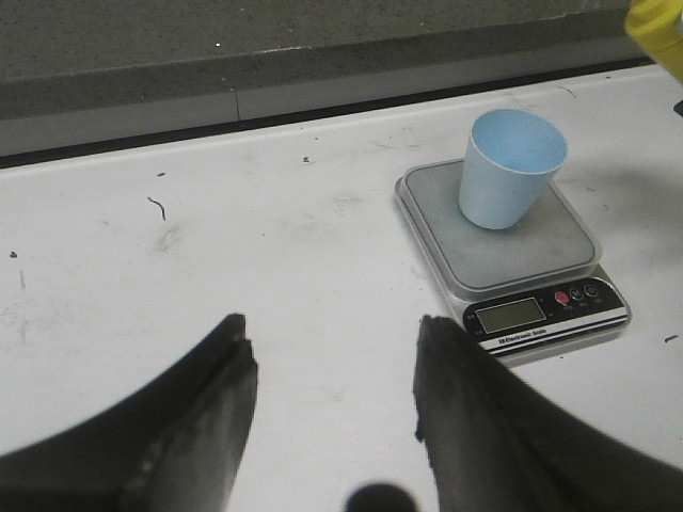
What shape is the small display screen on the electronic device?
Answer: Rectangular
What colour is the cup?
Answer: Light blue
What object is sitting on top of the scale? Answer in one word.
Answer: Cup
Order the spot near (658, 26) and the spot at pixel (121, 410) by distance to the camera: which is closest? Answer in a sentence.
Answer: Comparing how far the spot near (658, 26) and the spot at pixel (121, 410) are from the camera, the nearer is the spot at pixel (121, 410).
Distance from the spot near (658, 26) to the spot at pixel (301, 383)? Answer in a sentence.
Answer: distance from the spot at pixel (301, 383) to the spot near (658, 26) is roughly 367 millimetres
